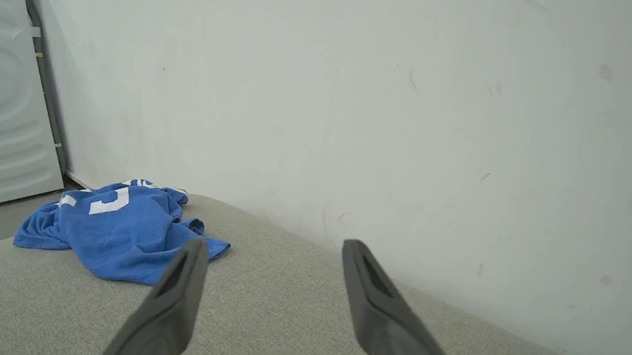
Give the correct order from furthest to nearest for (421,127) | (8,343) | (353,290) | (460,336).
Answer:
(421,127) > (460,336) > (8,343) > (353,290)

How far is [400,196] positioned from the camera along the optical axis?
550 millimetres

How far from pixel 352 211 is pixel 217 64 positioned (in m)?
0.422

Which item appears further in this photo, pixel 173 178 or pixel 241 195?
pixel 173 178

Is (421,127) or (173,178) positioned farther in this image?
(173,178)

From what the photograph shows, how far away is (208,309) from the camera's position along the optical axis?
327 mm

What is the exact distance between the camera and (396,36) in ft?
1.655

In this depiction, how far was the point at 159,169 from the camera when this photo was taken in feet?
3.296

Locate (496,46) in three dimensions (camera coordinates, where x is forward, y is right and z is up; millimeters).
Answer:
(435, 204, 148)

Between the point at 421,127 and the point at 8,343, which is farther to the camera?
the point at 421,127

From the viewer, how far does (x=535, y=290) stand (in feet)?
1.508

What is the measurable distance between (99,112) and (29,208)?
603 mm

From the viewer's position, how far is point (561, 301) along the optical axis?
1.455 ft

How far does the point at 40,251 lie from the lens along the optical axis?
1.349ft

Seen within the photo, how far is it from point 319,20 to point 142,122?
2.229ft

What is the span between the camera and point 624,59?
370 millimetres

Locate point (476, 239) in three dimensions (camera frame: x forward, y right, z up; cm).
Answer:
(49.2, 21.2, -8.4)

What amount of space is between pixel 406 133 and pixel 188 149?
1.903ft

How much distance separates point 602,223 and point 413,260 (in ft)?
0.770

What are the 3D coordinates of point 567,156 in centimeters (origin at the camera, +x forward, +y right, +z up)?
(41.4, 27.1, 2.2)

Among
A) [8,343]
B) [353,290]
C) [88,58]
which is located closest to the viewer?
[353,290]

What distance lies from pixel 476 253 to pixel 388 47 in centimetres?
30.4

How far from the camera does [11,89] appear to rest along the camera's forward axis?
124.8 cm
